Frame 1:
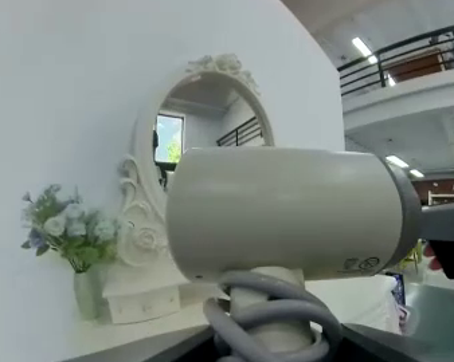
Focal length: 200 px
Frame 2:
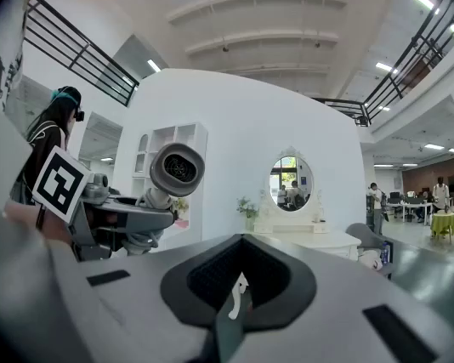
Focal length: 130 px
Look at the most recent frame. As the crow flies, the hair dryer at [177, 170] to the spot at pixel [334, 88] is 6212 mm.
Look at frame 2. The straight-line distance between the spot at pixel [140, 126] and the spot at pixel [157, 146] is 882 mm.
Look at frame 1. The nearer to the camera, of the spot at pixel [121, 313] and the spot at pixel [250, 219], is the spot at pixel [250, 219].
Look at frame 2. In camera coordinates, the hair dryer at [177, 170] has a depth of 157 mm.
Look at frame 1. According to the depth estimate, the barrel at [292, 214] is 70 mm from the camera.
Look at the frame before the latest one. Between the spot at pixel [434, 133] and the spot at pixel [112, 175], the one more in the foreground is the spot at pixel [112, 175].
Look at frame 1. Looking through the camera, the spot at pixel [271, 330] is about 53 mm away.
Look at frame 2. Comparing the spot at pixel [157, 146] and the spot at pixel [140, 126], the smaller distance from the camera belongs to the spot at pixel [157, 146].
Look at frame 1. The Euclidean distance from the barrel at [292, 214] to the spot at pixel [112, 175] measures 606 mm.
